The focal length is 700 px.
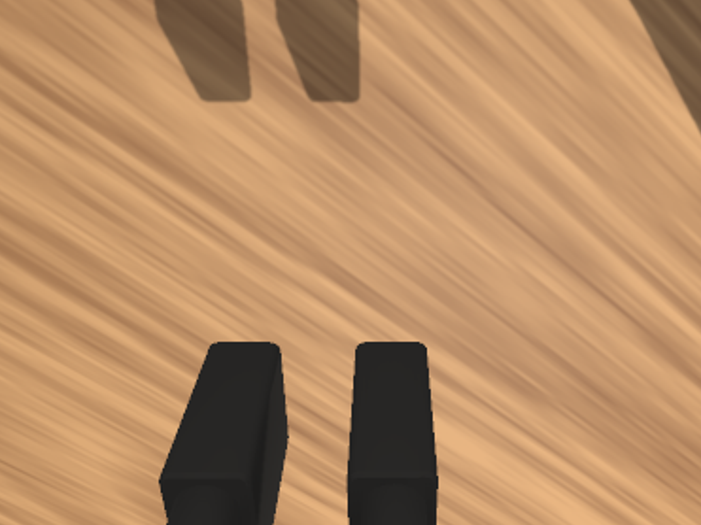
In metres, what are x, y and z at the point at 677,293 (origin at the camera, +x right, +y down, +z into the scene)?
(0.084, 0.008, 0.174)

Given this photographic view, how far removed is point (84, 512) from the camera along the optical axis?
0.725ft

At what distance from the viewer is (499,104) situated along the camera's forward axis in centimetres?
15.4

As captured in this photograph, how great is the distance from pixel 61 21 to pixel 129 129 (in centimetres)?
2.5

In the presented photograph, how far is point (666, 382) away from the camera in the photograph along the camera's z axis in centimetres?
18.8

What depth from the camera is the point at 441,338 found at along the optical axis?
184 mm

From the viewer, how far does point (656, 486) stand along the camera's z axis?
0.678 feet

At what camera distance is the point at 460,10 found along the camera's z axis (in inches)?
5.71

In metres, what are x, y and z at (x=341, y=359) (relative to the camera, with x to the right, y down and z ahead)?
(-0.002, 0.026, 0.189)

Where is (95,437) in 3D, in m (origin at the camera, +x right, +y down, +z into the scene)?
(-0.073, 0.050, 0.206)

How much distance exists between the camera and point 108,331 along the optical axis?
188 mm

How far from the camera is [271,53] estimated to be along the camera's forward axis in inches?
5.96

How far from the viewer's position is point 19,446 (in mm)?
209
